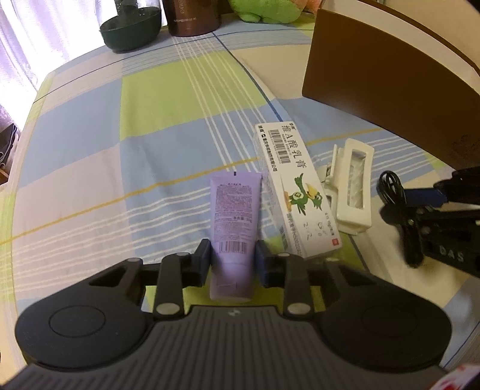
Do you know how wide the purple tube is? In mm, please. A rough figure will do. Format: JSON
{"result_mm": 33}

I need the actual distance from the purple tube at (234, 210) to the brown jar at (195, 18), not the on-screen one. In mm, please. A rough figure will do. Format: JSON
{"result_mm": 367}

Quick one: the green plush toy or the green bird, which is farther out from the camera? Format: JSON
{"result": "green plush toy"}

Between the cloth and the dark green bowl, which is at greater depth? Format: JSON
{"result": "dark green bowl"}

Which lies at the greater depth: the purple tube or the brown jar? Format: JSON
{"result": "brown jar"}

